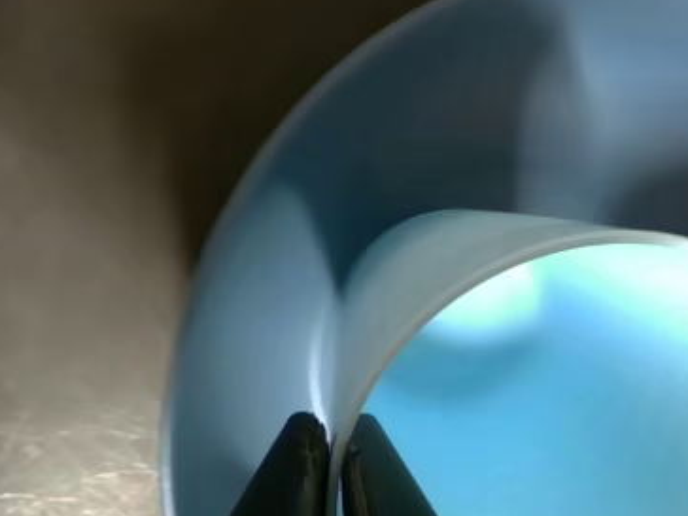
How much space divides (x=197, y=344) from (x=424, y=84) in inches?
3.12

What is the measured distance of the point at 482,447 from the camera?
0.482ft

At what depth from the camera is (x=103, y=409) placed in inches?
6.21

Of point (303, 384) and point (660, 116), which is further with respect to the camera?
point (660, 116)

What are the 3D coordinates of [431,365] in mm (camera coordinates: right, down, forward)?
(22, 27, 159)

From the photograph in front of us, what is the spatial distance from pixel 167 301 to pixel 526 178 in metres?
0.108

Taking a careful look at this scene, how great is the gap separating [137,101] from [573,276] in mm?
113

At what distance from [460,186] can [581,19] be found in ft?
0.172

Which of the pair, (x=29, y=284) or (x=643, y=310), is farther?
(x=29, y=284)

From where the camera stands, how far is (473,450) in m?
0.147

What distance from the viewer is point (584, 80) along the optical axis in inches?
6.63

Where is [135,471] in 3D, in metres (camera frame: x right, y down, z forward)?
(-0.055, 0.056, 0.163)

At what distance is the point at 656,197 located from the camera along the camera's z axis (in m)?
0.191

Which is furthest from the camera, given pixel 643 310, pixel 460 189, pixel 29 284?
pixel 460 189

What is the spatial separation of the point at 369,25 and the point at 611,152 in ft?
0.269

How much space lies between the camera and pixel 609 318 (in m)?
0.137

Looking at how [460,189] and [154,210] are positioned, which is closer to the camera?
[154,210]

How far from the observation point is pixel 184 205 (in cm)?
15.7

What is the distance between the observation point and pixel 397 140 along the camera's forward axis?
15.4 cm

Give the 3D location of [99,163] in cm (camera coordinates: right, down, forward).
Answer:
(-6.0, -2.3, 14.8)

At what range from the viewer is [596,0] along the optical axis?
140 mm

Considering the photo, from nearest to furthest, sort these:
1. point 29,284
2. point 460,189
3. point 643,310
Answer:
point 643,310 < point 29,284 < point 460,189

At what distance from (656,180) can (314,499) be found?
0.529ft
